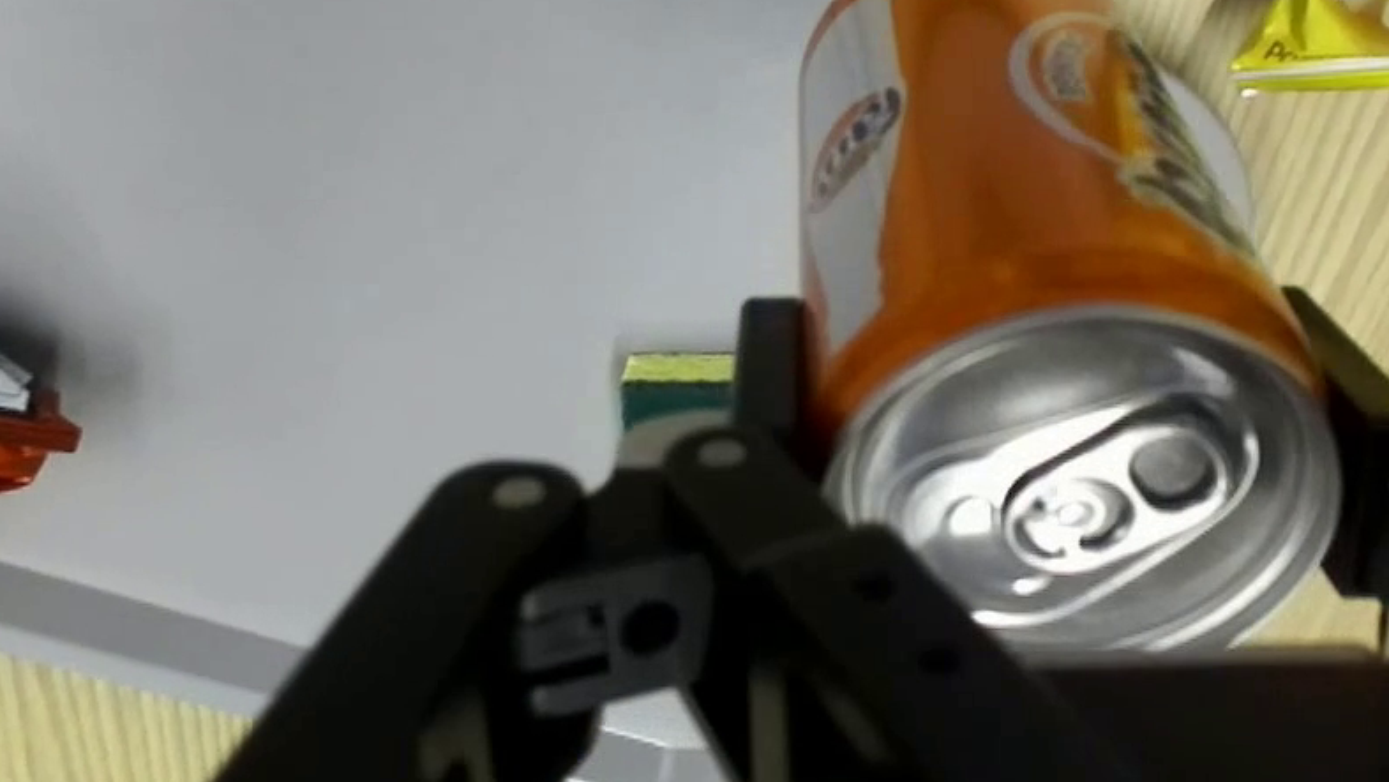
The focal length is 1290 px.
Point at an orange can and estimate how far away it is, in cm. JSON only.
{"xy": [1061, 368], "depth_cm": 12.9}
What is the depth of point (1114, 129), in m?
0.150
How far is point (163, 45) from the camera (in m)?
0.292
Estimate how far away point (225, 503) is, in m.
0.371
